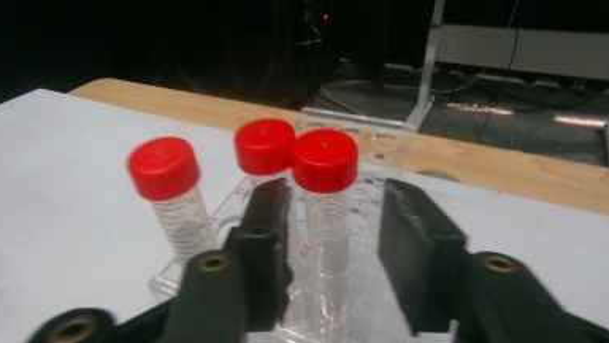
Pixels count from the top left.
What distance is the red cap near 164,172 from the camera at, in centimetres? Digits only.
10.3

